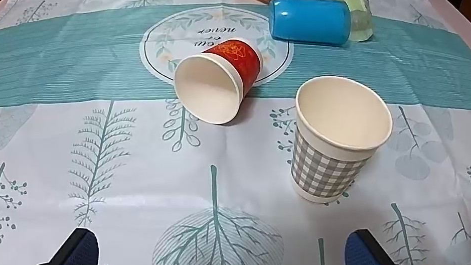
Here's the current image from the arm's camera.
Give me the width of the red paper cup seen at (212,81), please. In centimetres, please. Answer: It's about 6.5 cm across.
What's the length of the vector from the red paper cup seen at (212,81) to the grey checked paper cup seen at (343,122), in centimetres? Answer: I'd say 12.3 cm.
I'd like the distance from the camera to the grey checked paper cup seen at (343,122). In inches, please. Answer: I'd estimate 9.2 in.
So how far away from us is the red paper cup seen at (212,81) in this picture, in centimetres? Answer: Estimated at 28.2 cm.
